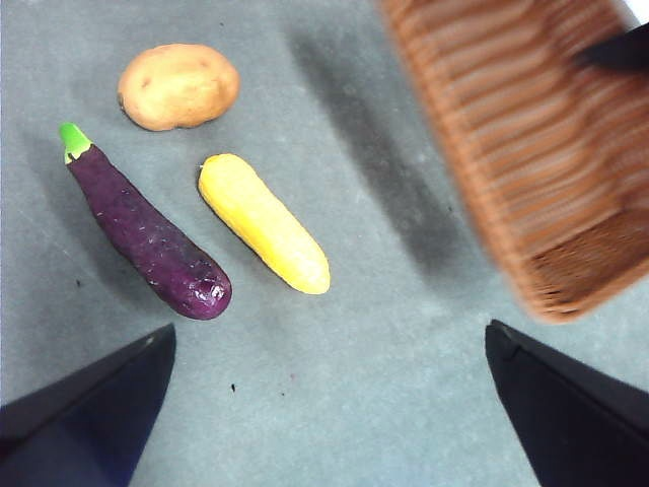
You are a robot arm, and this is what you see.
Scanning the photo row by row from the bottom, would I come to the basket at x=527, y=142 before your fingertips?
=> No.
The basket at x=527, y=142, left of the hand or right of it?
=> Easy: right.
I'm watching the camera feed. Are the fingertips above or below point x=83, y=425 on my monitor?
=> The fingertips appear above point x=83, y=425 in the shot.
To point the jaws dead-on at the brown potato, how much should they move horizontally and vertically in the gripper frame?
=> Correction is 11.5 cm to the left and 6.2 cm up.
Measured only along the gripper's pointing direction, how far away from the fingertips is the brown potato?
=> Estimated 25.5 cm.
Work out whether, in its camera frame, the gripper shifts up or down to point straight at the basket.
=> Up, as the camera sees it.
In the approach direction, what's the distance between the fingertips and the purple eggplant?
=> Around 17.4 cm to go.
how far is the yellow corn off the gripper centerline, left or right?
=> Estimate: 4.9 cm to the left.
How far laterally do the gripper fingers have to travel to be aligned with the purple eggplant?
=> From here, 12.2 cm to the left.
